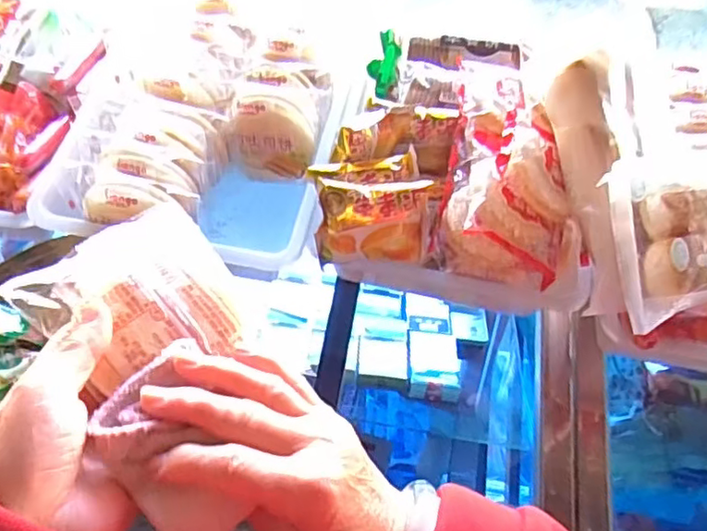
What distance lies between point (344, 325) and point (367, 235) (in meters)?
0.116

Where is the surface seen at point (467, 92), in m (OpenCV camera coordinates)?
(0.100, -0.153, 0.573)

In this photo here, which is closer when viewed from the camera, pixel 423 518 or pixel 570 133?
pixel 423 518

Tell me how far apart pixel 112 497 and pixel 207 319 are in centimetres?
10.1

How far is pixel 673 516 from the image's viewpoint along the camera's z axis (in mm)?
739

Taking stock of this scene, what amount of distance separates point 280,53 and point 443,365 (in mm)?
382

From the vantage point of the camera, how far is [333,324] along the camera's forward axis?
1.940 ft

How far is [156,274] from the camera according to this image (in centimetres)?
32.0

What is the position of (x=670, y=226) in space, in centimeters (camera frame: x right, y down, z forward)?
(21.4, -2.6, 43.5)

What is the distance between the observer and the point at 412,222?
51.5cm

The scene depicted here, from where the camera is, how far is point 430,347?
73.9 centimetres

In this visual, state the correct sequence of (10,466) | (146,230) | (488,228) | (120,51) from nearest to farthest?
(10,466) < (146,230) < (488,228) < (120,51)

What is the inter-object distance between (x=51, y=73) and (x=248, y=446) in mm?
558

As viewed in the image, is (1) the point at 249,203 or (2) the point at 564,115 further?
(1) the point at 249,203

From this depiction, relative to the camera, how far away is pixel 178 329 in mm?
315

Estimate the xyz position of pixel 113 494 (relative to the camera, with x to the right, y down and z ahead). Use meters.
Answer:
(-0.108, 0.102, 0.265)

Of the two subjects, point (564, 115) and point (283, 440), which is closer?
point (283, 440)

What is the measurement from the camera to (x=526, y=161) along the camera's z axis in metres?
0.490

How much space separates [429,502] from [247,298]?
49.4 cm

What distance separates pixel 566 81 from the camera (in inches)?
19.75

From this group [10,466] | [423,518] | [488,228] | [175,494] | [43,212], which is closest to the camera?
[10,466]

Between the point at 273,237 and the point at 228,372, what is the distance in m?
0.357

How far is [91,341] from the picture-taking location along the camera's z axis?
27.8 centimetres
